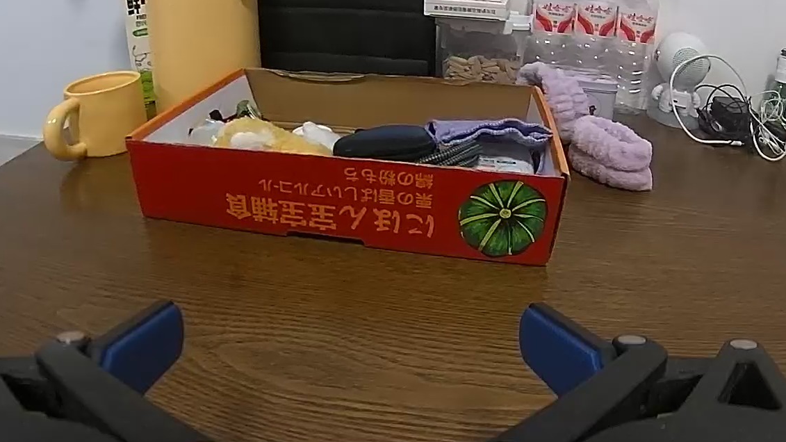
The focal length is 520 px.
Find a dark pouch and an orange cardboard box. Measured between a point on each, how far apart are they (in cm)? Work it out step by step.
Dark pouch: at (386, 143), depth ≈ 36.4 cm
Orange cardboard box: at (346, 204), depth ≈ 35.2 cm
Difference in the image plane ≈ 5.1 cm
Depth difference = 36.4 − 35.2 = 1.2 cm
Total distance = √(difference in the image plane² + depth difference²) = √(5.1² + 1.2²) = 5.2 cm
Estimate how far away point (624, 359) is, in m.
0.078
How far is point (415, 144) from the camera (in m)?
0.362
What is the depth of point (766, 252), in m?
0.337
